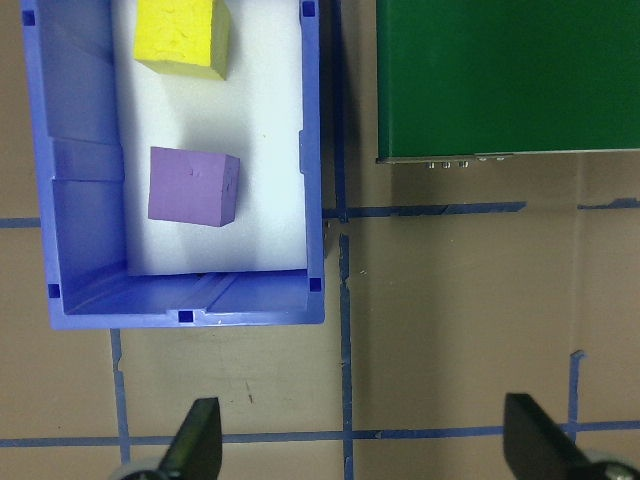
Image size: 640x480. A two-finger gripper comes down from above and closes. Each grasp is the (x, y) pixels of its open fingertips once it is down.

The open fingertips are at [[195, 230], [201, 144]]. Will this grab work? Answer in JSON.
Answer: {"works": true}

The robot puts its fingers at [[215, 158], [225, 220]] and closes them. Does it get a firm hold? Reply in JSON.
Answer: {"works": false, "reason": "too_narrow"}

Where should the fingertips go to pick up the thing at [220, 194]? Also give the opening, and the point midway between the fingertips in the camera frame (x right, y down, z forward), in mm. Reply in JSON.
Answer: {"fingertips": [[194, 229], [202, 144]], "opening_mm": 73, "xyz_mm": [-109, -46, 401]}

